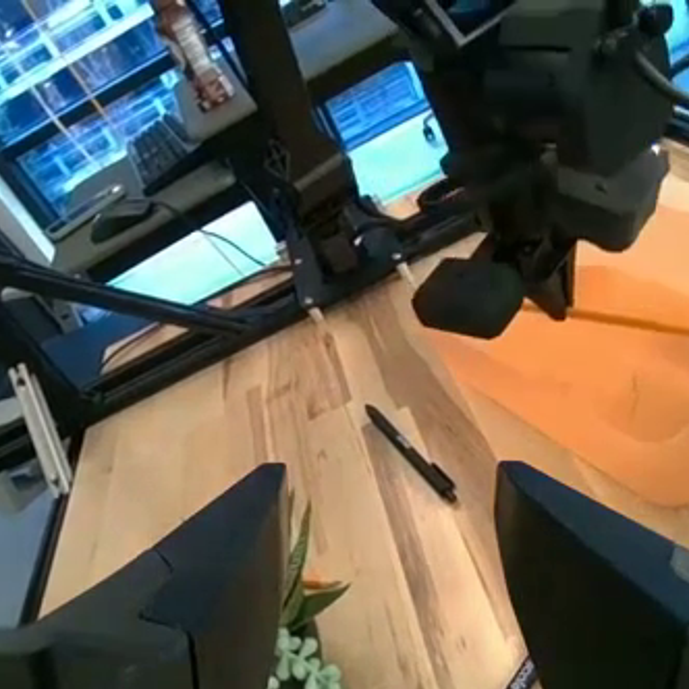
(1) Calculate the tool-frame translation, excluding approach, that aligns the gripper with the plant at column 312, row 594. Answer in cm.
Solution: Go 2.5cm to the left and 19.2cm down.
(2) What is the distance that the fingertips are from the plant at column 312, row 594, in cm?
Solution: 28.9cm from the fingertips.
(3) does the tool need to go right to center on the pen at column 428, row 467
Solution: yep
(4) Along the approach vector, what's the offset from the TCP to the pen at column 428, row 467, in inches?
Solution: That'd be 13.3in.
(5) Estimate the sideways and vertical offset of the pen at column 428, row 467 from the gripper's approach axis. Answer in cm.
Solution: Shift 5.5cm to the right and 18.0cm down.
